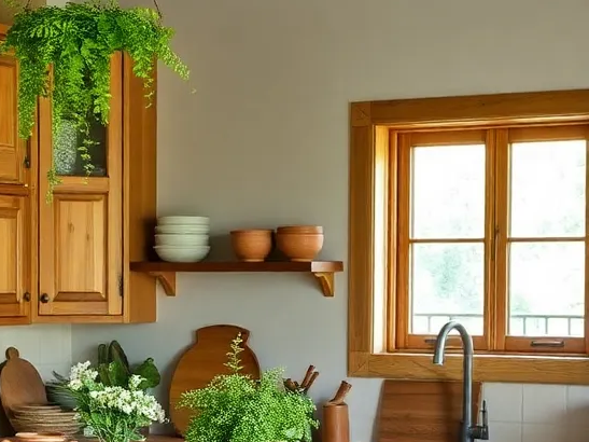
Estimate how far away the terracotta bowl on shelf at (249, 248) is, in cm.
697.7
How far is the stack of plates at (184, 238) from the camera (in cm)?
718.0
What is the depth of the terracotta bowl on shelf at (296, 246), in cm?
686.7
